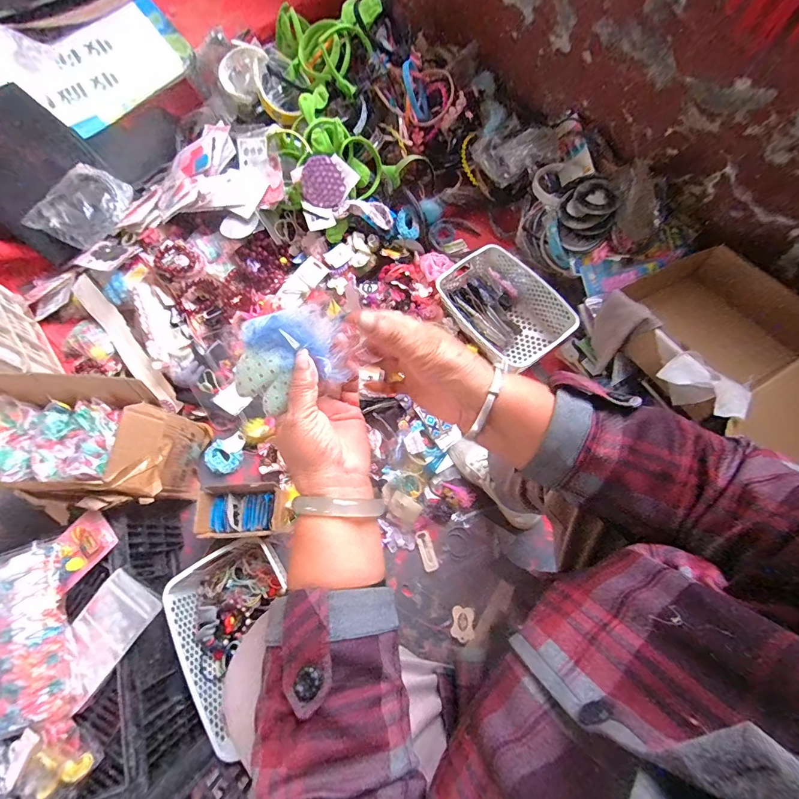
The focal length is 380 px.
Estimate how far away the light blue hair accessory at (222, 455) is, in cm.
81.4
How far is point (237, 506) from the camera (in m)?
0.685
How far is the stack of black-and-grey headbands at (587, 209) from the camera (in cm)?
79.3
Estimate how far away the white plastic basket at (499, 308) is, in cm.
89.2
